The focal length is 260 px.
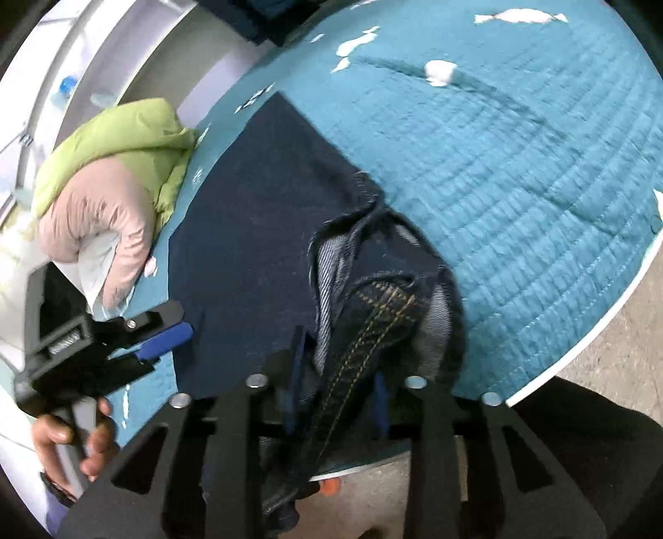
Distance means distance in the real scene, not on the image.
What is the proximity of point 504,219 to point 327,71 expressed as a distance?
365 millimetres

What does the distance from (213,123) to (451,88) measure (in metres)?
0.73

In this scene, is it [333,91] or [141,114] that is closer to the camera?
[333,91]

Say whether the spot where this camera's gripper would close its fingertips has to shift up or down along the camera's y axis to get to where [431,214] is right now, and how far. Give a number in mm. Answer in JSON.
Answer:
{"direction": "up", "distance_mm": 74}

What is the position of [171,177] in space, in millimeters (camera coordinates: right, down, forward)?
(-451, -259, 577)

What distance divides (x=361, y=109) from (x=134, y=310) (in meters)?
0.72

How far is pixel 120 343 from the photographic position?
115mm

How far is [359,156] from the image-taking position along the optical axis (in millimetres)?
217

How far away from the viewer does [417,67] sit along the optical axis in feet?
0.67

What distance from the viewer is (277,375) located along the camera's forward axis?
82mm

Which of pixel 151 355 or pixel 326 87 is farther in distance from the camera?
pixel 326 87

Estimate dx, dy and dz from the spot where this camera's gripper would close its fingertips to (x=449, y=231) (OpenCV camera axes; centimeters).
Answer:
(7.4, -6.2, 2.2)

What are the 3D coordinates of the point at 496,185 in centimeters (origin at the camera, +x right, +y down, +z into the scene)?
(10.8, -5.6, 13.7)

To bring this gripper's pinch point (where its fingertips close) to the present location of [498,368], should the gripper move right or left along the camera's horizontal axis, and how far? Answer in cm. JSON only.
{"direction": "right", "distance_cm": 9.0}

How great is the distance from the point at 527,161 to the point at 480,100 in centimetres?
7.5

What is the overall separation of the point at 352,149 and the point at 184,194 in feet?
1.61

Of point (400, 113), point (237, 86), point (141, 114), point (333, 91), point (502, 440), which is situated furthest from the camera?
point (237, 86)

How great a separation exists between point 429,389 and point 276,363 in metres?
0.05

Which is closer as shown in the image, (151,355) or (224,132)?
(151,355)

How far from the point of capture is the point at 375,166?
0.20 m

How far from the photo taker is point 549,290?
104 mm

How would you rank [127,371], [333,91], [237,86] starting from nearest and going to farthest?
[127,371]
[333,91]
[237,86]

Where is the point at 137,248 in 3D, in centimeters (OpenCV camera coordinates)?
(-50.5, -5.6, 51.7)

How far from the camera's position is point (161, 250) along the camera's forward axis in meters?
0.50

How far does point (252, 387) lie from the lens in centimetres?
7.4

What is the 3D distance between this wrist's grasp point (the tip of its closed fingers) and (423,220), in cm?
9.9

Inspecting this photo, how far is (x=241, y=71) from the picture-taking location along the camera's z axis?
72.4 centimetres
